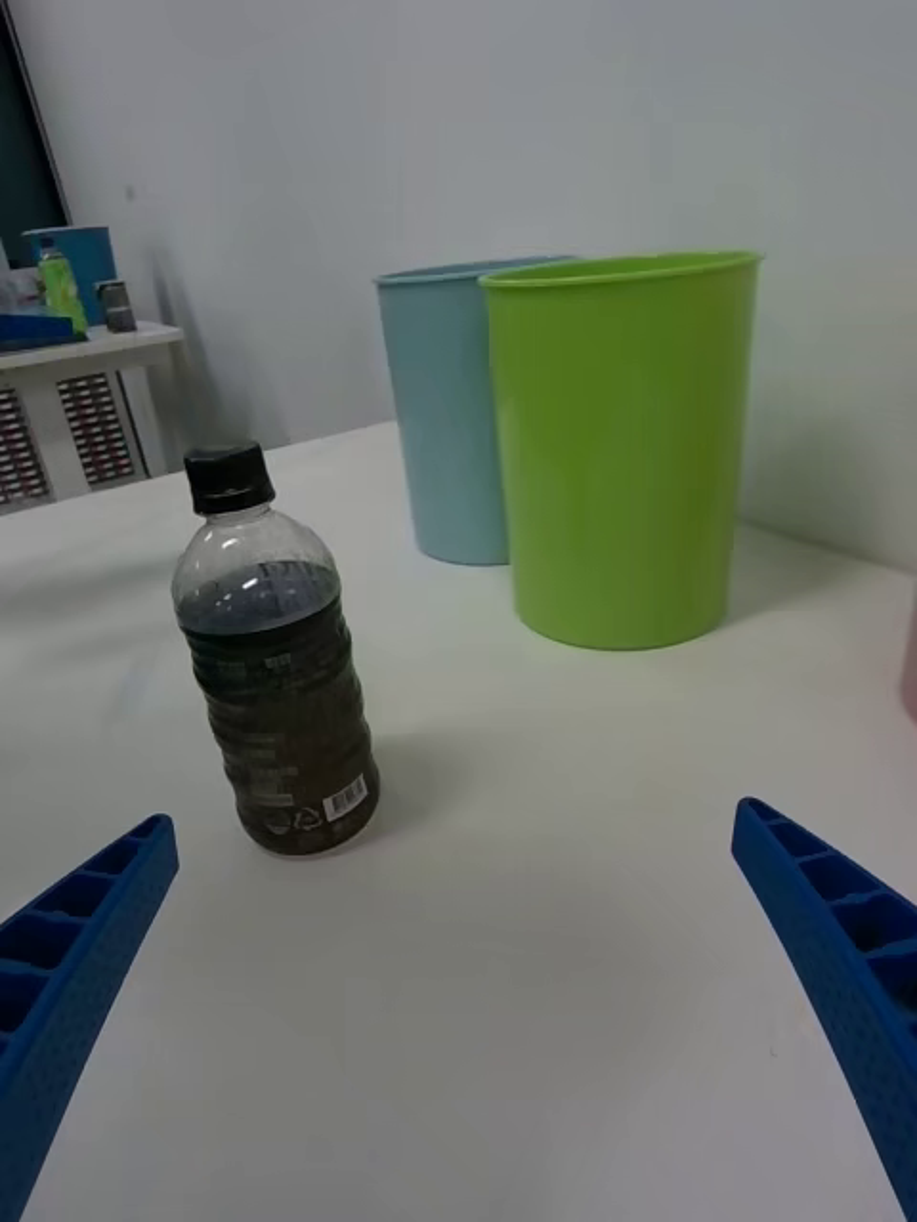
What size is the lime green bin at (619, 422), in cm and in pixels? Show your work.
Actual span ≈ 26.4 cm
Edge pixels: (620, 259), (646, 646)
Apparent span = √((646 − 620)² + (646 − 259)²) = 388 px
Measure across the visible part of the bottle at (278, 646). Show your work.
Actual span ≈ 6.4 cm
Edge pixels: (194, 664), (347, 633)
Apparent span = √((347 − 194)² + (664 − 633)²) = 156 px
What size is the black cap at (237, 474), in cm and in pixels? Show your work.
Actual span ≈ 2.8 cm
Edge pixels: (192, 485), (267, 468)
Apparent span = √((267 − 192)² + (485 − 468)²) = 77 px
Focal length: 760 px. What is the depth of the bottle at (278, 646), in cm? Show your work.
Depth = focal length × actual span / apparent span = 760 × 6.4 / 156 = 31.2 cm
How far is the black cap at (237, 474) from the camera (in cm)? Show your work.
Depth = focal length × actual span / apparent span = 760 × 2.8 / 77 = 27.6 cm
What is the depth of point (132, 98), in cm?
170.7
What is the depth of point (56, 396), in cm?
156.6
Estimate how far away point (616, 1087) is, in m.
0.24
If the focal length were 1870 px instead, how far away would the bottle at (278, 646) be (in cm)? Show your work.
Depth = focal length × actual span / apparent span = 1870 × 6.4 / 156 = 76.7 cm
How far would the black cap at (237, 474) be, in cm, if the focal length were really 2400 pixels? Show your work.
Depth = focal length × actual span / apparent span = 2400 × 2.8 / 77 = 87.3 cm
